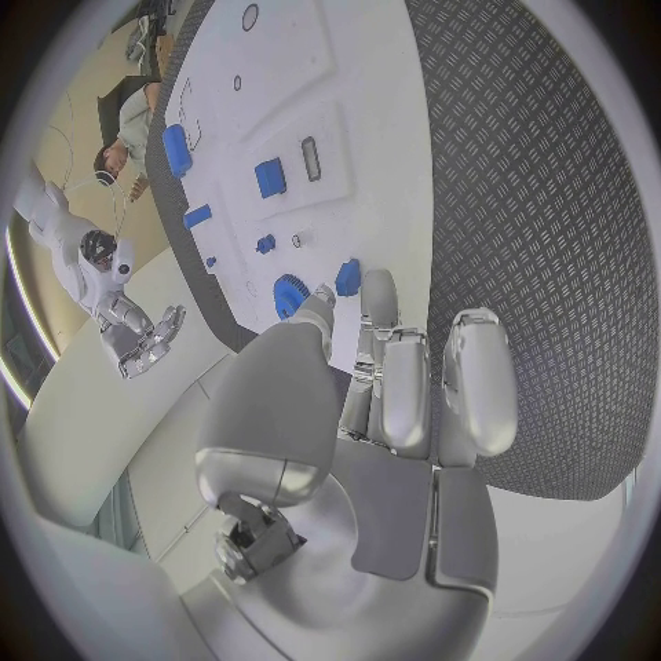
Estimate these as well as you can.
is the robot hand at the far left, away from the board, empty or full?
empty
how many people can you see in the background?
just one
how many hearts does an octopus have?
three hearts
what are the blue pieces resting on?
the blue pieces are on a white board.
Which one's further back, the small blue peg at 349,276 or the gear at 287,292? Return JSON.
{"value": "gear"}
